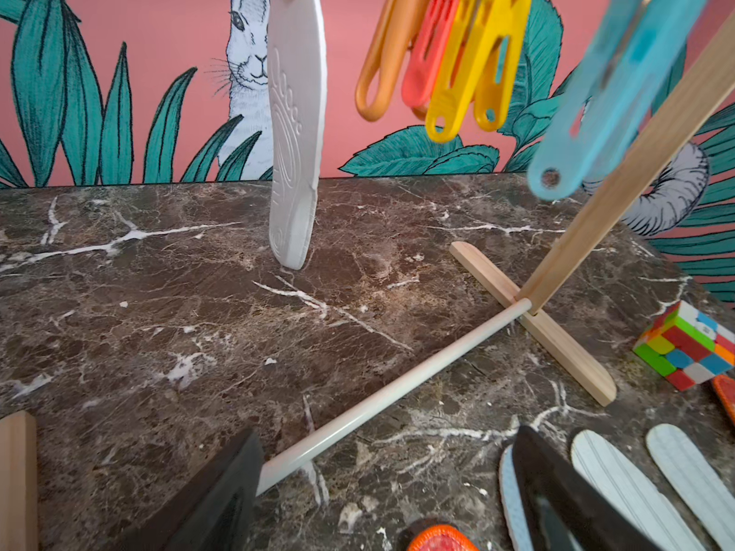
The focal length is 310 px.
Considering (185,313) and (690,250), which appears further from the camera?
(690,250)

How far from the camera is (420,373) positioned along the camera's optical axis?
259 millimetres

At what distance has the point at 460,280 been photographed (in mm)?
373

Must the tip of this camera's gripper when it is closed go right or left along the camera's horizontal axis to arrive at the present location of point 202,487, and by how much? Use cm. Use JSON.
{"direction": "left", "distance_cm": 4.3}

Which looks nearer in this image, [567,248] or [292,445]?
[292,445]

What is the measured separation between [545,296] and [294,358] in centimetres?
26.1

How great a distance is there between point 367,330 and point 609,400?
240 mm

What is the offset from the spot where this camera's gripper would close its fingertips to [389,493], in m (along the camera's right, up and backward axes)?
(0.011, -0.096, -0.125)

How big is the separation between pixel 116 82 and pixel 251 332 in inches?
11.65

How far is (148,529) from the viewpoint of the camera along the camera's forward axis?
6.5 centimetres

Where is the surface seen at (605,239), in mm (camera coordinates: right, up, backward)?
(402, 57, -499)

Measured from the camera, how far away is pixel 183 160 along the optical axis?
413 mm

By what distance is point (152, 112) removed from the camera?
36.6 centimetres

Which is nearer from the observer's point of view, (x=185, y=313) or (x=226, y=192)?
(x=185, y=313)

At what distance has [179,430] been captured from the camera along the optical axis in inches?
8.91

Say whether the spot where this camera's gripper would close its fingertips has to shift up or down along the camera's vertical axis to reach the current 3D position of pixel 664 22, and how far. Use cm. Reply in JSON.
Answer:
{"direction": "up", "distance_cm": 9.3}

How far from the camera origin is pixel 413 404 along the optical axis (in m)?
0.265

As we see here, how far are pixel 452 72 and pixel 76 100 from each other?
1.407 ft

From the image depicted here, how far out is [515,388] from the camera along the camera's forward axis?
0.953 feet

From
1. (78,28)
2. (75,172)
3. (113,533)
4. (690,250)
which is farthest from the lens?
(690,250)

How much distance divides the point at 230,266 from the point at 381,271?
0.160 metres

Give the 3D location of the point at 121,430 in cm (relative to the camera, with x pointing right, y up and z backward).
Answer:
(-16.5, -9.8, -22.1)

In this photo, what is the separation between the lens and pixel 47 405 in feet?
0.735

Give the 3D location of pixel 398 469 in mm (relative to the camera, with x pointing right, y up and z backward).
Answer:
(24, -134, -231)

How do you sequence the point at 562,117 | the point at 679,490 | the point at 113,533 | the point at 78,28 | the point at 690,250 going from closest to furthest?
the point at 562,117 → the point at 113,533 → the point at 679,490 → the point at 78,28 → the point at 690,250

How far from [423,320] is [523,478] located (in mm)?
236

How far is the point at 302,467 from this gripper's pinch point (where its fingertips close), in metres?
0.157
